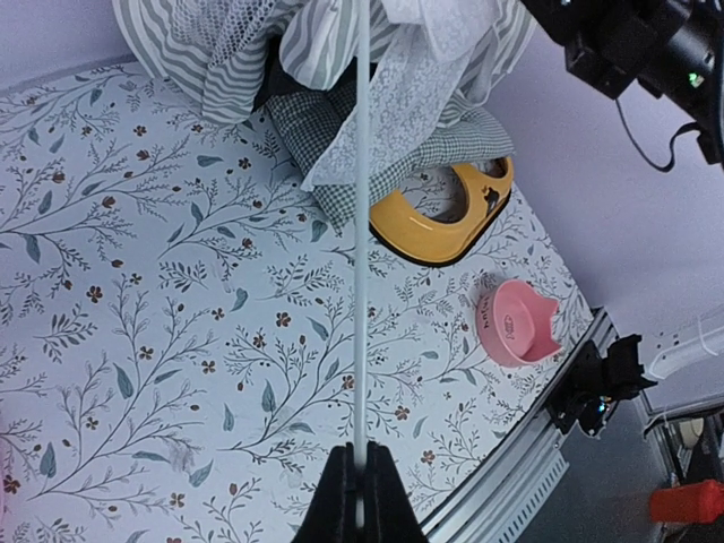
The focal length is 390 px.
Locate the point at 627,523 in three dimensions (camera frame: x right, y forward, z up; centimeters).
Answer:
(51.1, 49.6, -48.9)

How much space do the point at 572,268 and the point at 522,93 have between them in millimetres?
372

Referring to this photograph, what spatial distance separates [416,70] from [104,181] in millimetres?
347

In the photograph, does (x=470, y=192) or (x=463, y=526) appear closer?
(x=463, y=526)

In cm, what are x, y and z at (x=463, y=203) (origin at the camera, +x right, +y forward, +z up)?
(16.1, 57.6, 9.8)

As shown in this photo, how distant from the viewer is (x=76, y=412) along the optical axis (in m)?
0.266

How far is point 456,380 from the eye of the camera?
18.08 inches

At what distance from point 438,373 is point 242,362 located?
23.3 cm

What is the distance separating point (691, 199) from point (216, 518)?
809mm

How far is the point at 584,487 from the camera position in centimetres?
48.3

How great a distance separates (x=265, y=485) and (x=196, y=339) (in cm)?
15.5

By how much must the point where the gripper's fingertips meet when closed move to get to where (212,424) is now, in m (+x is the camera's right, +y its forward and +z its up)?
(-0.137, 0.228, -0.096)

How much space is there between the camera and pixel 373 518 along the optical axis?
2.58 inches

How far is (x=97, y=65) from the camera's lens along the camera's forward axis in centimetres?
40.6

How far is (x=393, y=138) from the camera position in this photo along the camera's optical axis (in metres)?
0.383

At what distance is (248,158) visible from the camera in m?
0.457

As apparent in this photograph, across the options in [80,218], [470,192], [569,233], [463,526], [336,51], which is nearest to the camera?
[336,51]

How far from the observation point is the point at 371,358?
423mm

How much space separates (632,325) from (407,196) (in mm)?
552

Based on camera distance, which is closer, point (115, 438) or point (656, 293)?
point (115, 438)

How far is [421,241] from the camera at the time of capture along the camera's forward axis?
497mm

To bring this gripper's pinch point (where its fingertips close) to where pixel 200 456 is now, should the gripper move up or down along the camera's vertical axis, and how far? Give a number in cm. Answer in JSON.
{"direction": "down", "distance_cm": 12.2}

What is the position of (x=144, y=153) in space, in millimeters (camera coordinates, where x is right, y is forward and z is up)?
(-254, 395, 134)

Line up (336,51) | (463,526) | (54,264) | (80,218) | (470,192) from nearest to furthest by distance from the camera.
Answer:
(336,51) < (54,264) < (80,218) < (463,526) < (470,192)

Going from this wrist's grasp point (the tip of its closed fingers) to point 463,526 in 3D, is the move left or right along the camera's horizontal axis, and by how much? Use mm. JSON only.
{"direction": "right", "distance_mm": 125}

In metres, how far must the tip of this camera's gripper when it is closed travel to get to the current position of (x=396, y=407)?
0.337

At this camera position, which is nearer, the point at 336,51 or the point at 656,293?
the point at 336,51
